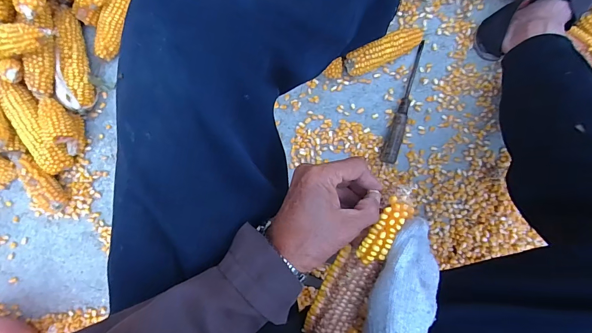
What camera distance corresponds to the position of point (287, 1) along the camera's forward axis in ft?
1.011

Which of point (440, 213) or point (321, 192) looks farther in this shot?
point (440, 213)

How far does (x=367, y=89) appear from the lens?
2.063 ft

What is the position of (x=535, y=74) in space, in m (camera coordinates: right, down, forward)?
(0.338, -0.131, 0.487)

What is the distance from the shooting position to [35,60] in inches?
22.61

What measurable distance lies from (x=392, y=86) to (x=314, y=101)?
14.3 cm

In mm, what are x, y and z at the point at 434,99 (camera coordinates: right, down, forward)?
(245, -118, 611)

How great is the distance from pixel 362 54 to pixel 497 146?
0.287 m

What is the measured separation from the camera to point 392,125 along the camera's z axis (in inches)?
24.02

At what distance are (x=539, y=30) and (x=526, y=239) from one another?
34.0cm

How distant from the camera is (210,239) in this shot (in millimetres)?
280

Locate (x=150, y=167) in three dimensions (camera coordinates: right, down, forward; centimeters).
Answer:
(-11.1, 0.0, 26.1)

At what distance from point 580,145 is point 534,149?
0.069 m

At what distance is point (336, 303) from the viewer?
0.320 meters

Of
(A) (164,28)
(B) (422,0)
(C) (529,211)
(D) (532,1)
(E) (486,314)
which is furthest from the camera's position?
(B) (422,0)

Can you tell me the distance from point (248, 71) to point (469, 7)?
1.703 feet

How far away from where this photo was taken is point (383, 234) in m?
0.296

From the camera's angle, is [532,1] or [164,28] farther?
[532,1]

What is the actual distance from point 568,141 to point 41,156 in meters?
0.781

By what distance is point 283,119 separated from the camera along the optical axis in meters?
0.643

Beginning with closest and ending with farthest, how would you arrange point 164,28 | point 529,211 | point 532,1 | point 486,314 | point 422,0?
point 164,28
point 486,314
point 529,211
point 532,1
point 422,0

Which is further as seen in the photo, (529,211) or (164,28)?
(529,211)

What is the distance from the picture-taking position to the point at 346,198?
32.1 cm
